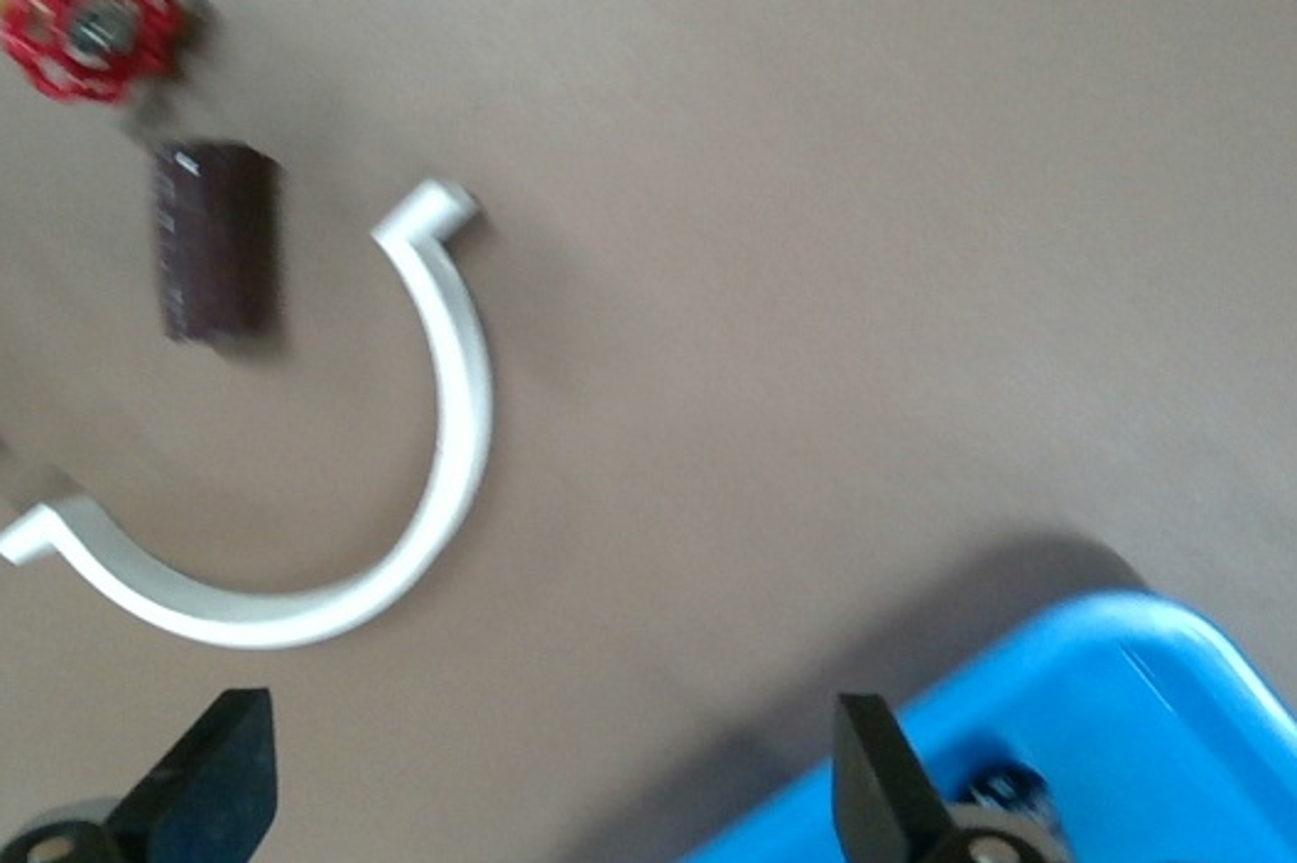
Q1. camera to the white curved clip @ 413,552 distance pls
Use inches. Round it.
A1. Approximately 12 in.

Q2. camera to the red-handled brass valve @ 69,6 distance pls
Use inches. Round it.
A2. Approximately 10 in.

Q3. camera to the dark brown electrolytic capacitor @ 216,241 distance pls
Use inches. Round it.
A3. Approximately 12 in.

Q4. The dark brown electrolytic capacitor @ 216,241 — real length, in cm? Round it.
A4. It's about 6 cm long.

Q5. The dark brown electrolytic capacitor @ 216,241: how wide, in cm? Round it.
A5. Around 4 cm, I'd say.

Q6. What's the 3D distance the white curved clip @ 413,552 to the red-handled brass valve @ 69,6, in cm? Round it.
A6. The distance is about 19 cm.

